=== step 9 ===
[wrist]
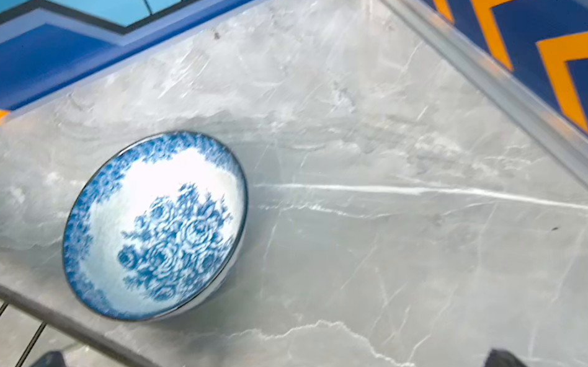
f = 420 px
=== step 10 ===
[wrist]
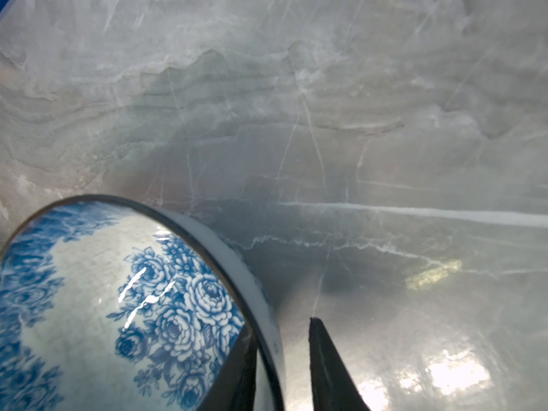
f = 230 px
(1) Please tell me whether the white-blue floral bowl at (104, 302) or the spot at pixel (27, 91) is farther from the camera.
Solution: the spot at pixel (27, 91)
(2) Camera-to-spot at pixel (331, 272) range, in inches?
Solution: 4 inches
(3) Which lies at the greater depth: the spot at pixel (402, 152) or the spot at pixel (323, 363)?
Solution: the spot at pixel (402, 152)
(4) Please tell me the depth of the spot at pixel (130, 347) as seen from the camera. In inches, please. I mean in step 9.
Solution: 11 inches
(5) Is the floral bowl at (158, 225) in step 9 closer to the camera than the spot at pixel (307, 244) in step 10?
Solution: nope
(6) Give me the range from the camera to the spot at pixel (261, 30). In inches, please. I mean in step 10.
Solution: 4 inches
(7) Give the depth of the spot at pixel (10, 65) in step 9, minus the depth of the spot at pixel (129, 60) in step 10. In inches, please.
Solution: 11 inches
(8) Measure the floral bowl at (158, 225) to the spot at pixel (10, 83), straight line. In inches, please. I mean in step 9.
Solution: 10 inches
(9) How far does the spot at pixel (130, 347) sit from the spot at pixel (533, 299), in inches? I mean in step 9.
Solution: 10 inches
